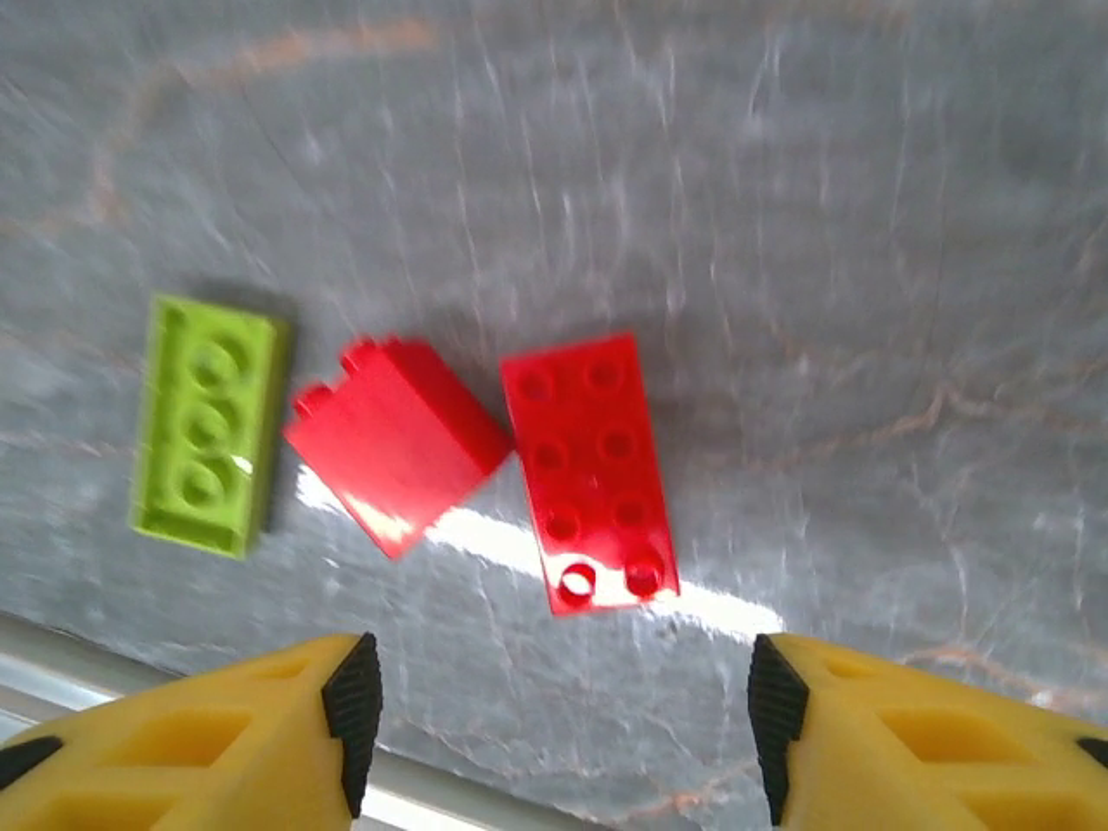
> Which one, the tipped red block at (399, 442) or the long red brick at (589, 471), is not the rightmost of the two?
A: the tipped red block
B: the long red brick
A
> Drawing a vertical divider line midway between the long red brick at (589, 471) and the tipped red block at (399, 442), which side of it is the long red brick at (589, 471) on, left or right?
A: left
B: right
B
